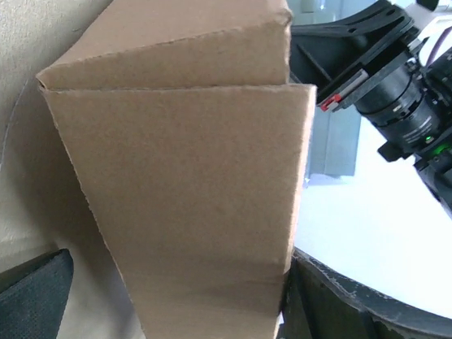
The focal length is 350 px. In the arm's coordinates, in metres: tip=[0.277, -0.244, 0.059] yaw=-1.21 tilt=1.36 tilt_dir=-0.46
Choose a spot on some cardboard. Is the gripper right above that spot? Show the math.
Cardboard: pixel (182, 115)
Spot straight below the gripper: (70, 241)
Error right in the image ≈ -0.048 m (measured parallel to the ground, though from here the point appears right of the landing spot)
Error up in the image ≈ 0.051 m
Image right, in the arm's axes = (cos(yaw), sin(yaw)) = (cos(-1.21), sin(-1.21)) = (0.353, -0.936)
Image up, in the arm's axes = (-sin(yaw), cos(yaw)) = (0.936, 0.353)
Move = error right * image right + error up * image up = -0.048 * (0.353, -0.936) + 0.051 * (0.936, 0.353) = (0.031, 0.063) m
Target = tip + move = (0.277, -0.244) + (0.031, 0.063) = (0.308, -0.181) m
Distance to move = sqrt(0.031^2 + 0.063^2) = 0.070 m
Lined up (within 0.02 m)? 0.070 >= 0.02, so no
